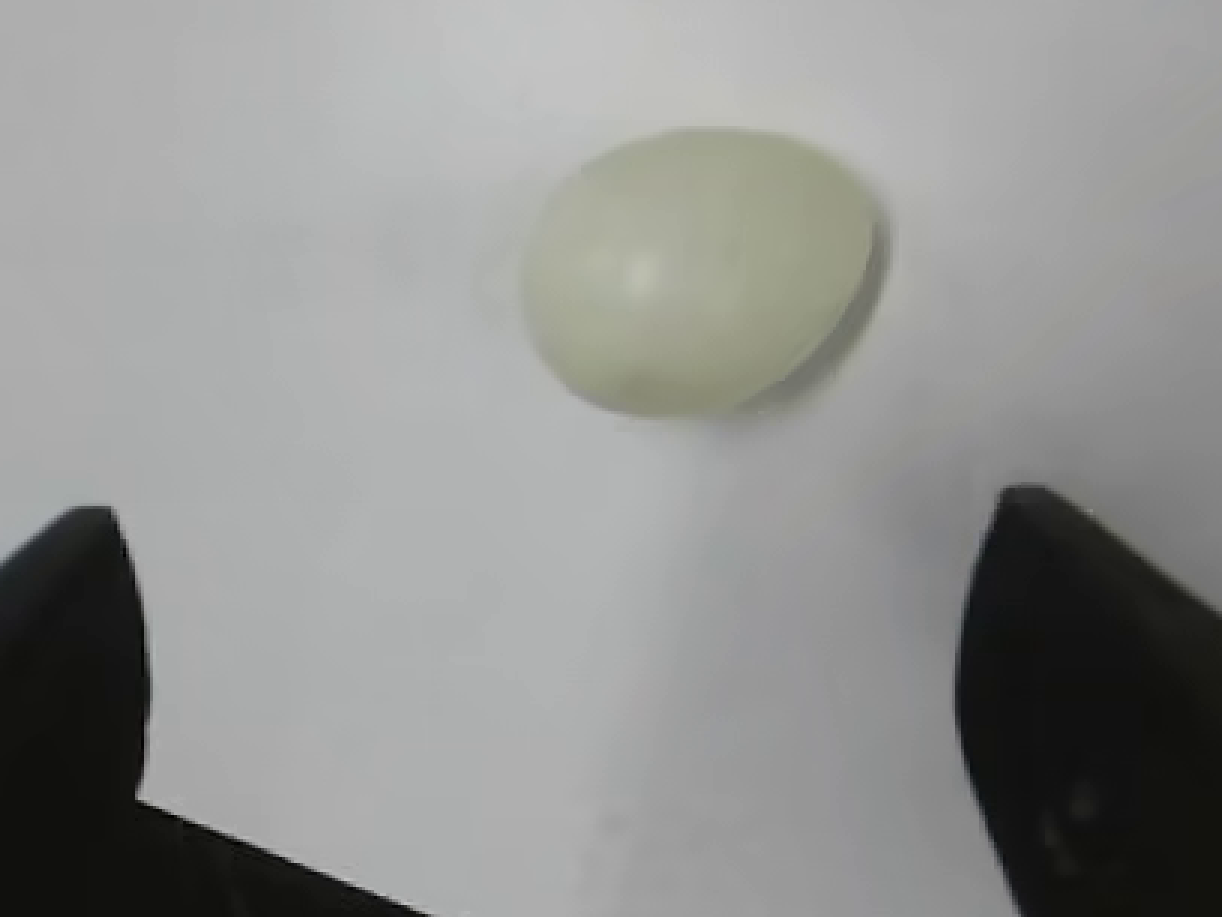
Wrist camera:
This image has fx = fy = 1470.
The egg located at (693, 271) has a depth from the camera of 23 centimeters.
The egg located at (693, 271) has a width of 6 centimeters.
